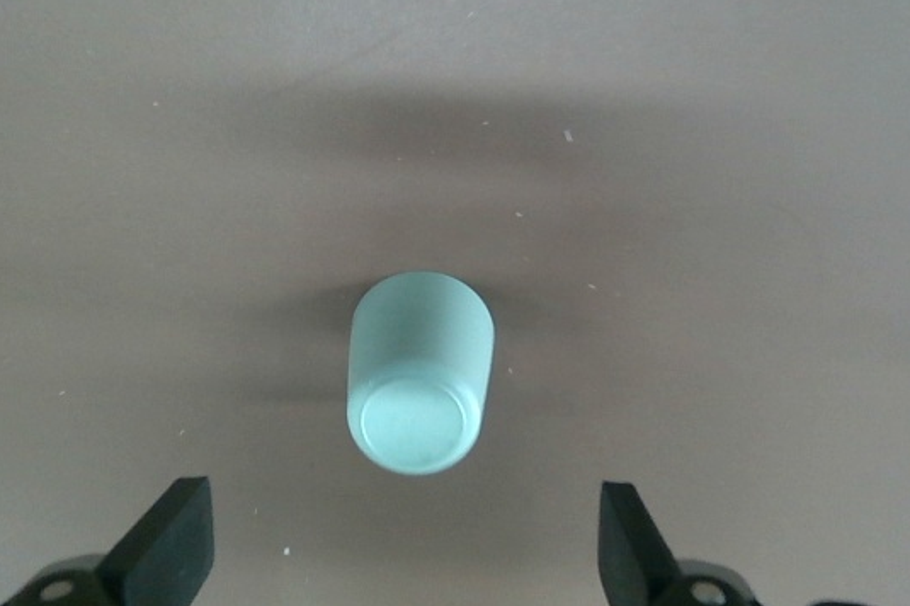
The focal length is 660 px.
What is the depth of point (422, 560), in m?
0.401
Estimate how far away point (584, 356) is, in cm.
35.4
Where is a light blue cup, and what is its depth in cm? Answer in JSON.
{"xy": [424, 327], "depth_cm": 29.4}
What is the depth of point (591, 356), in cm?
35.4
